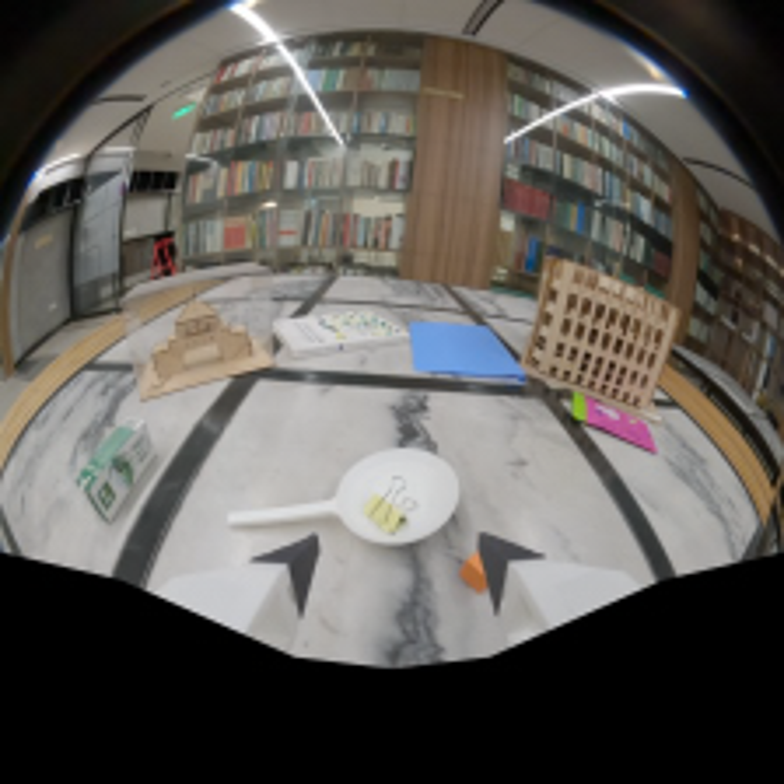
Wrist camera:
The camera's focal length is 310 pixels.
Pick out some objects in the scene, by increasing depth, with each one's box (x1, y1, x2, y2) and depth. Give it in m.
- orange block: [458, 553, 486, 592]; 0.214 m
- yellow binder clip: [364, 476, 416, 536]; 0.265 m
- white pan: [228, 448, 458, 546]; 0.297 m
- wooden building model: [154, 301, 252, 382]; 0.467 m
- pink notebook: [574, 392, 658, 452]; 0.502 m
- wooden building model: [522, 259, 679, 416]; 0.542 m
- blue folder: [410, 322, 525, 382]; 0.679 m
- white book: [273, 312, 410, 357]; 0.684 m
- white book: [276, 210, 304, 248]; 2.003 m

